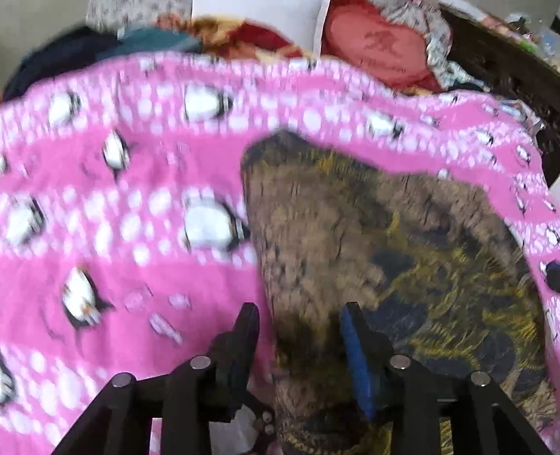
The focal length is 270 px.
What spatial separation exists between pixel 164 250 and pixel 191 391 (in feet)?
0.403

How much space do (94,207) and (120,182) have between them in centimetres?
3.0

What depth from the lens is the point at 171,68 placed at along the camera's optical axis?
1.206 ft

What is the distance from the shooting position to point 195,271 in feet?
0.548

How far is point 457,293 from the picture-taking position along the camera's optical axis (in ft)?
0.495

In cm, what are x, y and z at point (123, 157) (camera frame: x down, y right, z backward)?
(-6.2, -13.7, -20.4)

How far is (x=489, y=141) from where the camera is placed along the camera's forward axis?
43.2 centimetres

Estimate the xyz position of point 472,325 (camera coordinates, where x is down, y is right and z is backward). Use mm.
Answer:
(62, 122, -135)

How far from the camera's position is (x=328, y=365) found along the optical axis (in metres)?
0.111

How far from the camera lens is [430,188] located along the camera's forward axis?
22.6cm

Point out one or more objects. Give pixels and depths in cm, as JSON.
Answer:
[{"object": "pink penguin bedcover", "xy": [103, 229], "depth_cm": 17.2}, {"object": "white pillow", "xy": [254, 12], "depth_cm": 56.7}, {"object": "red heart cushion", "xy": [379, 47], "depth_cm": 64.1}]

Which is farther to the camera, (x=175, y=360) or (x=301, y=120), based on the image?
(x=301, y=120)

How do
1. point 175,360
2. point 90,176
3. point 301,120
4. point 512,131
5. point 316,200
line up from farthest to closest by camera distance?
point 512,131
point 301,120
point 90,176
point 316,200
point 175,360

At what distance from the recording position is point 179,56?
0.399 meters

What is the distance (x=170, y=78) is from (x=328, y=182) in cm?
32.5

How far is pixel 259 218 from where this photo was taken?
174 mm

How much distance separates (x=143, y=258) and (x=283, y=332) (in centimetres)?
10.5

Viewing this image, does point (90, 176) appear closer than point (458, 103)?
Yes
